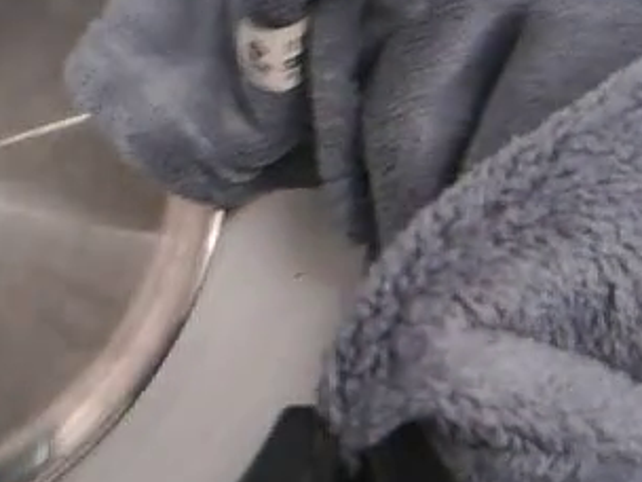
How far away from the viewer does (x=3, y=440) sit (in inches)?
13.12

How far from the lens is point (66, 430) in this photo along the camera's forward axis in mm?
328

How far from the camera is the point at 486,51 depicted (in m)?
0.278

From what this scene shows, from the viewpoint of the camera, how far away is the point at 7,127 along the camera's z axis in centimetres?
36.6

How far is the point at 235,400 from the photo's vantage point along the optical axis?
32.4 centimetres

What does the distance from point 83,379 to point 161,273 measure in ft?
0.136

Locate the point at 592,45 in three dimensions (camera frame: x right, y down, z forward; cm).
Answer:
(6.3, -4.5, 24.1)

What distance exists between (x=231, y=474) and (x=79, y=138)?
0.126 m

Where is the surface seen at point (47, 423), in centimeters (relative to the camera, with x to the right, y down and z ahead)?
(-8.6, 5.8, 33.1)

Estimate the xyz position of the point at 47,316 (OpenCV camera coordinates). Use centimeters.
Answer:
(-9.0, 2.5, 34.3)

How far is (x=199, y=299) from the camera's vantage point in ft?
1.102

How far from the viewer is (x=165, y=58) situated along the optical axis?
0.299 metres

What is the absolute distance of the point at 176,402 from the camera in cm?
32.8

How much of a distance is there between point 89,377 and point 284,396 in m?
0.063

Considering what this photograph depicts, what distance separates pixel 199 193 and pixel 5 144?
0.095 metres

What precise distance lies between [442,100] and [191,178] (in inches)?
3.06

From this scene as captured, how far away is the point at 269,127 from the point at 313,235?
5.0 centimetres

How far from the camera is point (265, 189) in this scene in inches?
13.15
